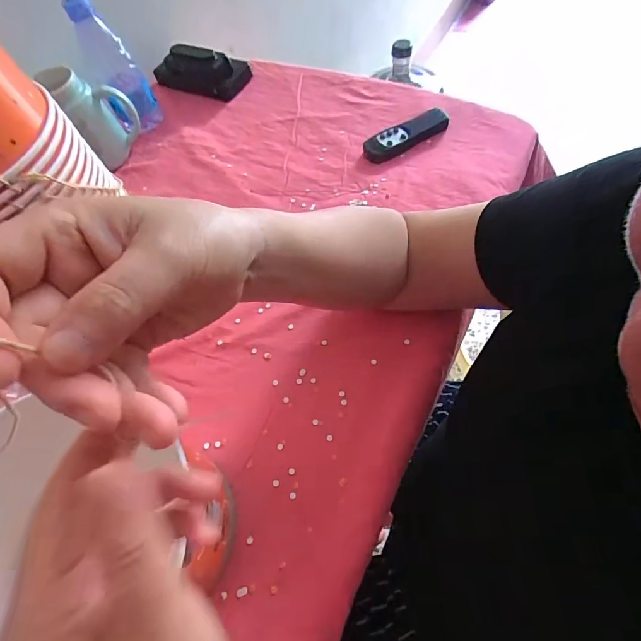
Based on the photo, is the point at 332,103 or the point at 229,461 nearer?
the point at 229,461

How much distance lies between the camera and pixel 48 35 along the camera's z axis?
1.634 feet

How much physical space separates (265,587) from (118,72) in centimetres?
64.7

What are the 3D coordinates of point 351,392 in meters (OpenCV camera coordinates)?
(0.029, 0.066, 0.356)

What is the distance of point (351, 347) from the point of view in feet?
1.23

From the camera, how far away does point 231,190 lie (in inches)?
19.81

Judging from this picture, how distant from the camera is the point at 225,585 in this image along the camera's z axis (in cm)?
29.6

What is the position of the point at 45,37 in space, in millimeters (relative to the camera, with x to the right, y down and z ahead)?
(-355, -365, 500)

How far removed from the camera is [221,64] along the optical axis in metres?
0.60

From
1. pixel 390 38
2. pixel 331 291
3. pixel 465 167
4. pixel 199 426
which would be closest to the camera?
pixel 331 291

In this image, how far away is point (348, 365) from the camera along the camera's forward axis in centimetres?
36.7

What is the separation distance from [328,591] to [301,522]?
52mm

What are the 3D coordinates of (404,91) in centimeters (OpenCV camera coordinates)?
(12.1, -33.0, 56.1)

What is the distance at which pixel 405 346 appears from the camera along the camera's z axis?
0.37m

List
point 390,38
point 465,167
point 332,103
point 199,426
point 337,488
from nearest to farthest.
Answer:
point 337,488, point 199,426, point 465,167, point 332,103, point 390,38

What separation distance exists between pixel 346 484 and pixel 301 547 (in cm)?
5.9

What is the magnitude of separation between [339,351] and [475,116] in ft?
1.25

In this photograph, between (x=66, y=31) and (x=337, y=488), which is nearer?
(x=337, y=488)

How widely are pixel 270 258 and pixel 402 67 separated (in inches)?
50.53

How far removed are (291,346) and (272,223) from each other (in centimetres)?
19.9

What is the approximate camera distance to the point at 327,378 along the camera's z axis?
36.6 cm

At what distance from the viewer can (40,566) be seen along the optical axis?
0.13m

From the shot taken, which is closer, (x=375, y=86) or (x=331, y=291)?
(x=331, y=291)
